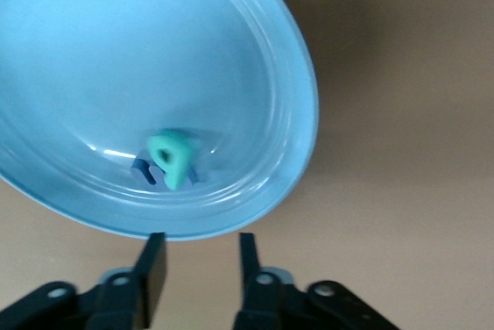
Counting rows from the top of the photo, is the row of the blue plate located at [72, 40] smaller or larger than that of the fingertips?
Smaller
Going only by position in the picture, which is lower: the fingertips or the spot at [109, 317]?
The spot at [109, 317]
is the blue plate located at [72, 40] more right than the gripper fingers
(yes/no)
No
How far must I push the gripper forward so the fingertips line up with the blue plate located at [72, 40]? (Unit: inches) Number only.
0.2
